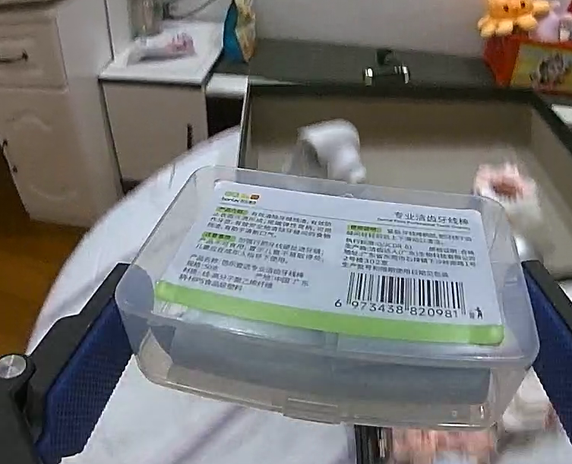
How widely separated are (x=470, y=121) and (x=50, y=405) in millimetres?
434

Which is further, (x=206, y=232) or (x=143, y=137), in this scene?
(x=143, y=137)

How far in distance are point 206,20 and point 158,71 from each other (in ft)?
1.125

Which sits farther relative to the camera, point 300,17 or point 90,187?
point 300,17

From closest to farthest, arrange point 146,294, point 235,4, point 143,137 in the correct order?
point 146,294 < point 235,4 < point 143,137

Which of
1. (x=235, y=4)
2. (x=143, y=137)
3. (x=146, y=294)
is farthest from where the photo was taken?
(x=143, y=137)

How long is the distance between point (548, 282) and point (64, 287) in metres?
0.296

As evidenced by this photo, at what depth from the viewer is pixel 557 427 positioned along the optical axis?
8.79 inches

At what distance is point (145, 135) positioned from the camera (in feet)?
4.098

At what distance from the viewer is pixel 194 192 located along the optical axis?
4.70 inches

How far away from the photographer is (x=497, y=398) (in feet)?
0.292

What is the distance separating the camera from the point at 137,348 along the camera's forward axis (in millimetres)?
99

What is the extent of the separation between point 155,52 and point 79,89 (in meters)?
0.245

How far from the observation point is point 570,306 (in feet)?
0.287

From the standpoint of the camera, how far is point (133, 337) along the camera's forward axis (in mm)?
97

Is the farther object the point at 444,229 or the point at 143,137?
the point at 143,137

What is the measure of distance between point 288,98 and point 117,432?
304 millimetres

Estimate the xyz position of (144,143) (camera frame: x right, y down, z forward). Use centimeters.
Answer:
(-40.3, -23.9, 126.9)

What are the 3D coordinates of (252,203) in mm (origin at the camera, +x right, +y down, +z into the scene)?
(-8, -7, 117)

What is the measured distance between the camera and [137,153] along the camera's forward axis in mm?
1297

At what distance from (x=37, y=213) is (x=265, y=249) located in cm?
143.9

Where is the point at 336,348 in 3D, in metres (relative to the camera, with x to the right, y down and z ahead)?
(0.009, 0.022, 0.087)

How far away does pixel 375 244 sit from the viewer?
106 millimetres
